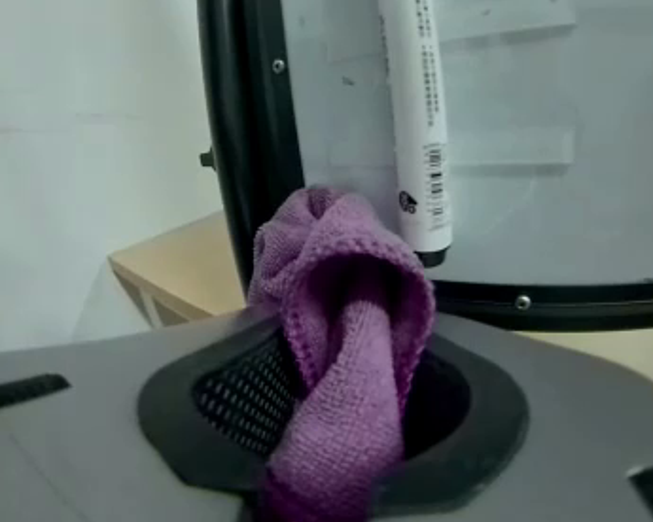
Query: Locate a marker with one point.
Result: (407, 33)
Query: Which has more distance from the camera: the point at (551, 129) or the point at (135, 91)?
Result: the point at (135, 91)
